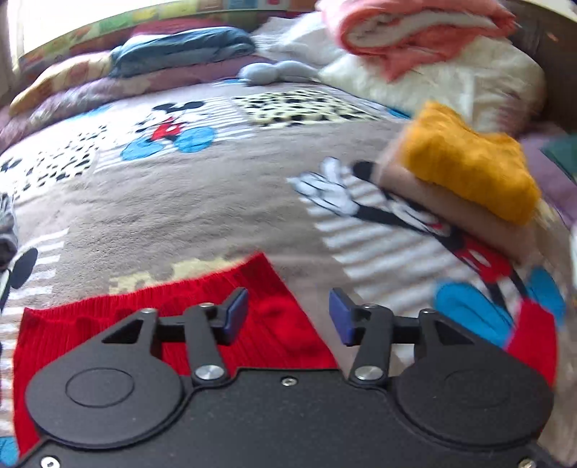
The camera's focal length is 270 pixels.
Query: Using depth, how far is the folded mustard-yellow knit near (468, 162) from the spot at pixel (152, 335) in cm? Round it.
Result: 32 cm.
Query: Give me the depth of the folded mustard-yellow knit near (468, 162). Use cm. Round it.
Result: 24 cm.
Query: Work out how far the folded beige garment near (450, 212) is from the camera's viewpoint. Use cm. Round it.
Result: 29 cm.
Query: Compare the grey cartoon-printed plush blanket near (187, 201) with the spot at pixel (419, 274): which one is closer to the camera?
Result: The spot at pixel (419, 274).
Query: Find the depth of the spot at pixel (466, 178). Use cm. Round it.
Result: 25 cm.
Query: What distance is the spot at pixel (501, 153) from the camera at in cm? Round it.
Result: 25 cm.
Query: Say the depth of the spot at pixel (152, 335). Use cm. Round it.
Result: 7 cm.
